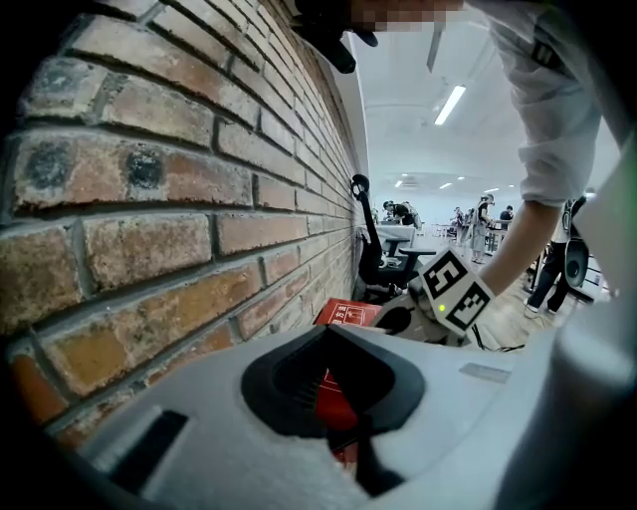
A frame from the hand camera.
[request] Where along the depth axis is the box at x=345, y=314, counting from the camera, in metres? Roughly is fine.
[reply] Estimated at 0.42 m.
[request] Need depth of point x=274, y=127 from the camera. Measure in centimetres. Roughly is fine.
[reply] The camera is 21 cm from point x=274, y=127.
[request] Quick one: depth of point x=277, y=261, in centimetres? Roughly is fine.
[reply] Roughly 25 cm.
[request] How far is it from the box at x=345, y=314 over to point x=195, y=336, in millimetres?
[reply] About 379 mm.
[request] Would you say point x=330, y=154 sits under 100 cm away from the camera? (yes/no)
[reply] yes
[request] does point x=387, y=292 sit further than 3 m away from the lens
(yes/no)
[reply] no
